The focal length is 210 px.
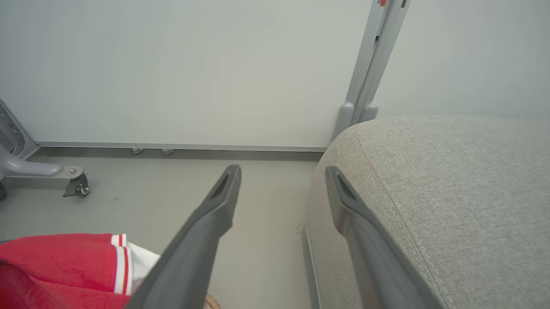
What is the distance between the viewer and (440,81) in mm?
498

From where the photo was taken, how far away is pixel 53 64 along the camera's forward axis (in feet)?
1.444

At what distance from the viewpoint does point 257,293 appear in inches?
15.39

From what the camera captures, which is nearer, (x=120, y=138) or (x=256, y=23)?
(x=256, y=23)

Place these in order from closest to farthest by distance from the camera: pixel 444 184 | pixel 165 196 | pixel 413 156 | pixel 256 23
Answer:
1. pixel 444 184
2. pixel 413 156
3. pixel 256 23
4. pixel 165 196

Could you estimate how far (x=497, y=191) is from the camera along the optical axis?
0.573 ft

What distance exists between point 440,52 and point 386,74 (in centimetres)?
12.0

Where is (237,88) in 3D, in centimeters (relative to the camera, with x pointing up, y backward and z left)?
(15.7, -50.3, 8.9)

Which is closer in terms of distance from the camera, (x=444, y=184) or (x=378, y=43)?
(x=444, y=184)

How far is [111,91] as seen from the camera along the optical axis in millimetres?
491

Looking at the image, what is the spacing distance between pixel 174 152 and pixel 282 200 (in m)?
0.388

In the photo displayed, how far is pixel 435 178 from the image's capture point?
0.198 meters

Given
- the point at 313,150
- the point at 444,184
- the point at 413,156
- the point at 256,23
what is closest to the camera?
the point at 444,184

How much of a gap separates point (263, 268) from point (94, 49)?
0.583 m

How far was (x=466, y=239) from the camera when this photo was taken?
15.3cm

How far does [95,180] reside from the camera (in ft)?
1.879

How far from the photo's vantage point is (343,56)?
463 millimetres

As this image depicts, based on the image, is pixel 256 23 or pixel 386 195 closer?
pixel 386 195

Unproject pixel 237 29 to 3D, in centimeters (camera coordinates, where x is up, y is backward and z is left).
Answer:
(25.4, -42.2, 7.6)

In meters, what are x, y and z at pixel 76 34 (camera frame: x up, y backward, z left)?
(0.248, -0.407, 0.408)

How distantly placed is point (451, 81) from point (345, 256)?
1.754 ft

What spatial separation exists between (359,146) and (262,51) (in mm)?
310

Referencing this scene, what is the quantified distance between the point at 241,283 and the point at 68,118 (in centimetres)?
60.2
